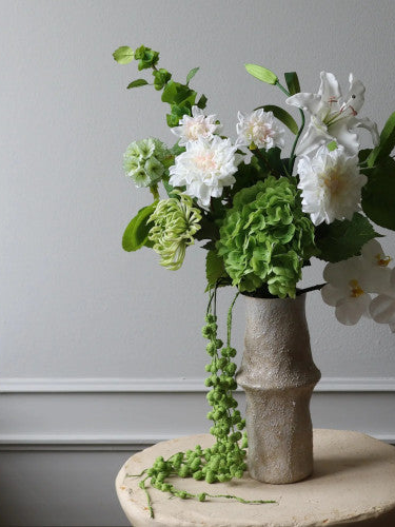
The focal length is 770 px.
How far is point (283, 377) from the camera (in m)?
1.324
